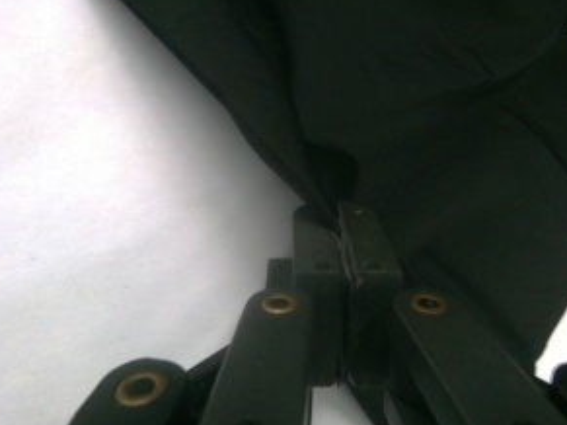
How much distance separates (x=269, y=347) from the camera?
2.39 inches

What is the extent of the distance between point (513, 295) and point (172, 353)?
0.109 m

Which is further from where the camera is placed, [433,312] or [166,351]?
[166,351]

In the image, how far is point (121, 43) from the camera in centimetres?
12.4

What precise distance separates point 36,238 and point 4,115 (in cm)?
3.4

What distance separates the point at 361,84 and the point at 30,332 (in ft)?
0.370

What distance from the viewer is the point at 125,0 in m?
0.118

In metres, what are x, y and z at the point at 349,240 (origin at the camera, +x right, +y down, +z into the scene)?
(0.013, 0.006, 0.085)

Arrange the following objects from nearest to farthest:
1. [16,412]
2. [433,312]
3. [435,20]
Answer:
[433,312]
[16,412]
[435,20]

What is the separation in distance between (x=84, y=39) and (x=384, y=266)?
0.106 meters

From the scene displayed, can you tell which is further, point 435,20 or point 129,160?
point 435,20

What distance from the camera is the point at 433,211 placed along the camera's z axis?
13.1 centimetres

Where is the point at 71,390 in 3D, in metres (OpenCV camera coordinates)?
(-0.049, 0.041, 0.097)

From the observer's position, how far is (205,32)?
109 mm

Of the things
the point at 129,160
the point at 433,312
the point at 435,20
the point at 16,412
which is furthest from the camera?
the point at 435,20

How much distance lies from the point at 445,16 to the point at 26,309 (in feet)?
0.572

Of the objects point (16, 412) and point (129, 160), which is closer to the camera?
point (16, 412)

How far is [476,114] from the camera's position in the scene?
0.535ft

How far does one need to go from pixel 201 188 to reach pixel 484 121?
4.49 inches

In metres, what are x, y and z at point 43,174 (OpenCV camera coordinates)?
(-0.061, -0.010, 0.108)

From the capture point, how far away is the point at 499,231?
14.4 centimetres

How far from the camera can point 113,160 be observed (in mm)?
114

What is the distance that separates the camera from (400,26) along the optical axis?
155mm
